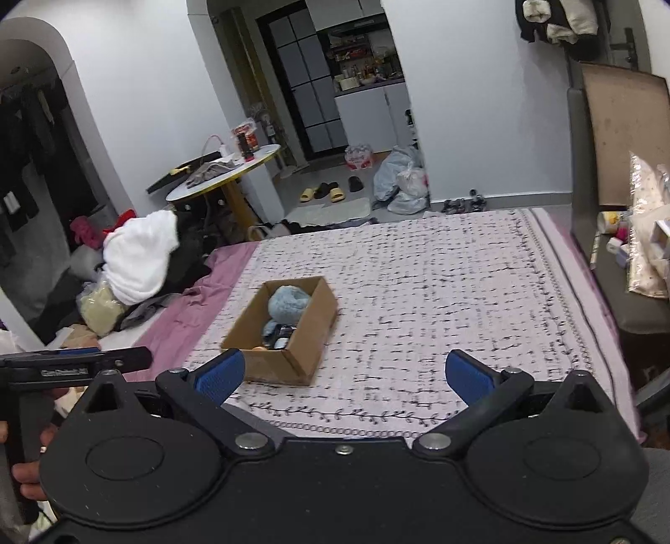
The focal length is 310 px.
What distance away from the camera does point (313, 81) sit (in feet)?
9.645

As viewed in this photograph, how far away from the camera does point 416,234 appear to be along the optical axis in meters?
0.815

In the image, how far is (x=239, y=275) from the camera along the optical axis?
3.078ft

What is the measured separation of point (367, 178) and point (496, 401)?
2.615 meters

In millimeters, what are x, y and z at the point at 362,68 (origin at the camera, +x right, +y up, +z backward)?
(185, 2084, -2620)

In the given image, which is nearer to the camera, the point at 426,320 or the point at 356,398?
the point at 356,398

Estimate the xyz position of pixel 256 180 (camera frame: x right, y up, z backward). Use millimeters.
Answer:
(-599, 655, -2018)

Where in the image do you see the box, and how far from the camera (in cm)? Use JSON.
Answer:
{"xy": [289, 360], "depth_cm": 46.9}

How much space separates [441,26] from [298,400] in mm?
1664

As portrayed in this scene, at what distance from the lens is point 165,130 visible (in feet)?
5.333

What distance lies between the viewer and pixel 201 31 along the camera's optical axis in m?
1.394

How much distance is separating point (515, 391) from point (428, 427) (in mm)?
378

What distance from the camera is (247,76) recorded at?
9.401 ft

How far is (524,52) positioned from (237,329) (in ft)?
5.652

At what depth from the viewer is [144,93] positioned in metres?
1.417

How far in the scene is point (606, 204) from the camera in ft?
1.974

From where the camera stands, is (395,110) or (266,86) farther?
(266,86)

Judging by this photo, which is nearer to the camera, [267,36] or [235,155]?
[235,155]
